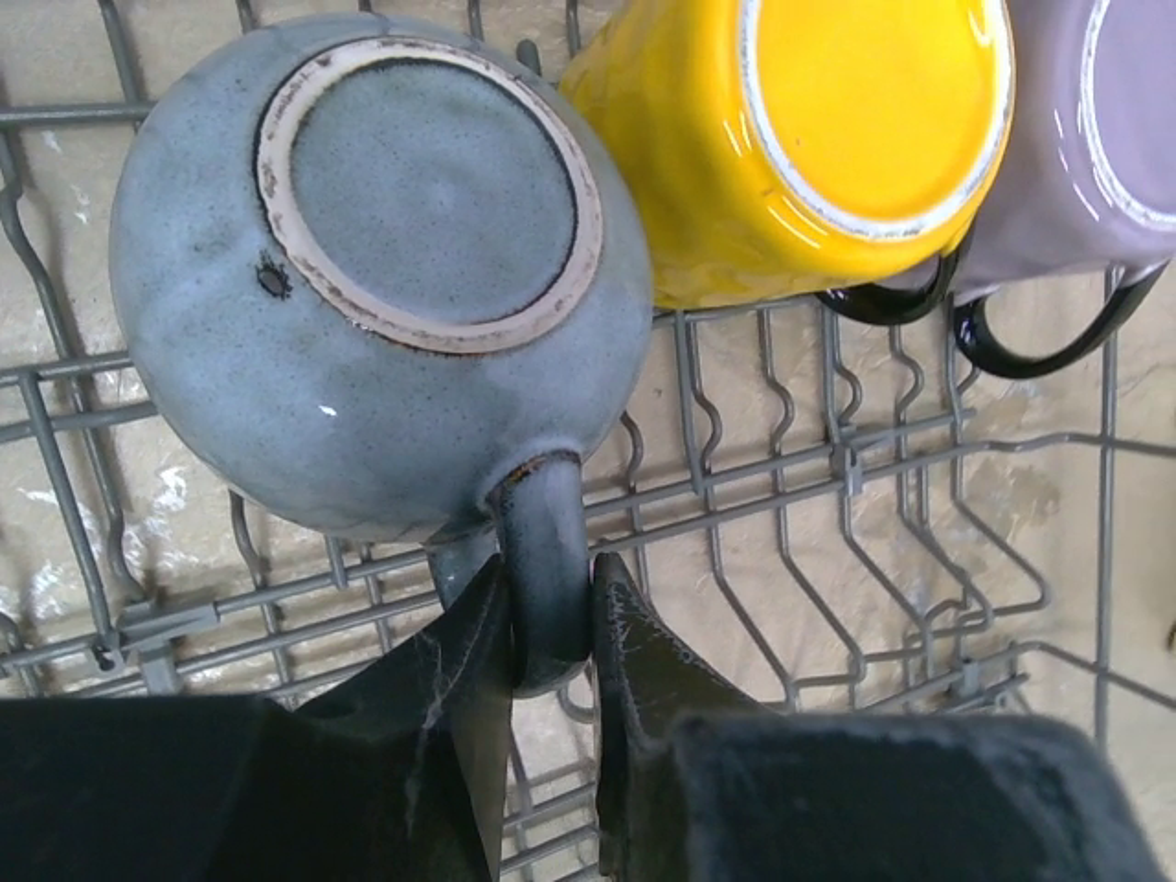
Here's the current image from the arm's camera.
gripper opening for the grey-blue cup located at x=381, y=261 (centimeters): 8.9
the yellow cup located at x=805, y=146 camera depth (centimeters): 13.8
